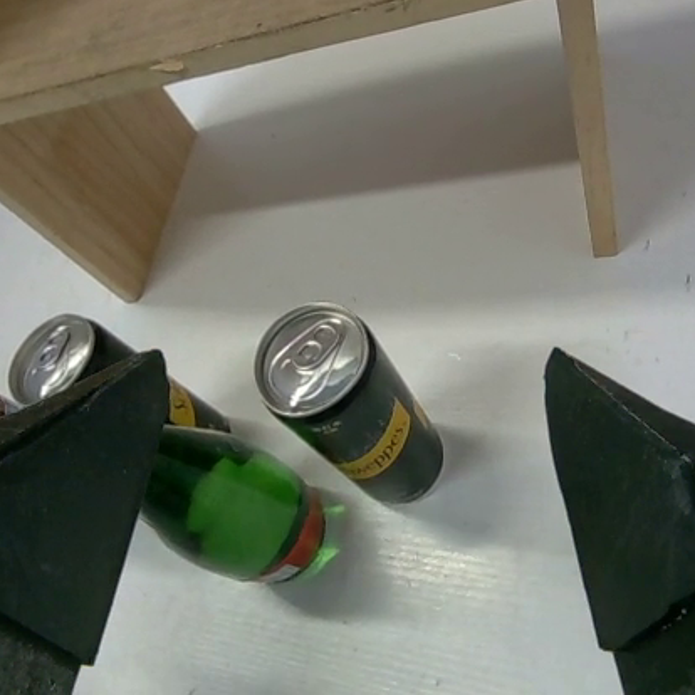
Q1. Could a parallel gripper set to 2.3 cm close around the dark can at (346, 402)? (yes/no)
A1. No

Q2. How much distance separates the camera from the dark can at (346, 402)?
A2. Roughly 27.5 cm

